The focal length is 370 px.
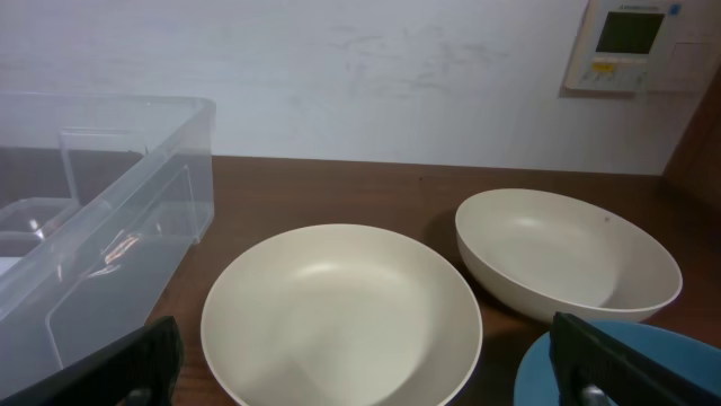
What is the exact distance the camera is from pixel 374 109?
59.2cm

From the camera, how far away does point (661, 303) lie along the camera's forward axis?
288mm

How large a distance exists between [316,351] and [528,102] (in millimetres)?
513

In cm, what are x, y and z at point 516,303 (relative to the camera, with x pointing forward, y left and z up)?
(31.0, -13.6, -8.7)

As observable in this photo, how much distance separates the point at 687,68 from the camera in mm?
561

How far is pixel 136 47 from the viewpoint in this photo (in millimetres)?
541

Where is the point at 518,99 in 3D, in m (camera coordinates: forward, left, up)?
(0.586, -0.260, 0.164)

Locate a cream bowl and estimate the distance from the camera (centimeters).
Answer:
(341, 316), 32.3 centimeters

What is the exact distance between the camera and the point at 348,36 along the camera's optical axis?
21.22 inches

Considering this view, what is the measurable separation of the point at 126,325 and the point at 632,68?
0.728m

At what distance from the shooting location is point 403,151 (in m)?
0.626

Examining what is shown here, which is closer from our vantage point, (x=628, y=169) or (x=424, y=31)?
(x=424, y=31)

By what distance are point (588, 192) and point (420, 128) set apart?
0.286 m

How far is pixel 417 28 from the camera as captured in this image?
53.5cm

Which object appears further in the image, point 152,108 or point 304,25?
point 304,25

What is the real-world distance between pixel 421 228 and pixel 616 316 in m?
0.220

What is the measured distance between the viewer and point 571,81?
22.32 inches

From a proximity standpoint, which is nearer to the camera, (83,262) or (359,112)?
(83,262)
